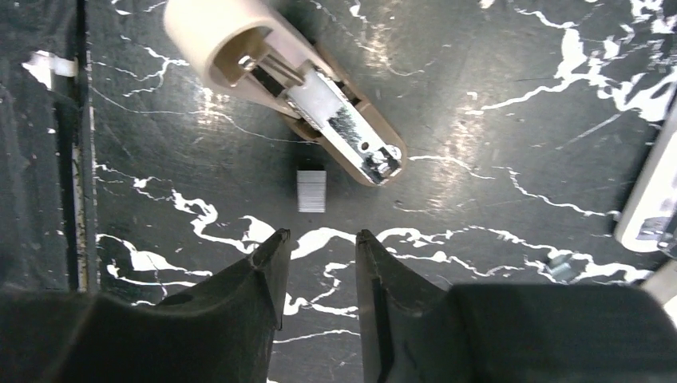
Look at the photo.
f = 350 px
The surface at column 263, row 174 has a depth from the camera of 16.1 cm.
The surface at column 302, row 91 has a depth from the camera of 12.5 cm.
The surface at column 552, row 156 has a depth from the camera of 16.7 cm.
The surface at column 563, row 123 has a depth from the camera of 15.9 cm.
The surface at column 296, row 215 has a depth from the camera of 17.3 cm.
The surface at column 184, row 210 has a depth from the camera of 16.7 cm.
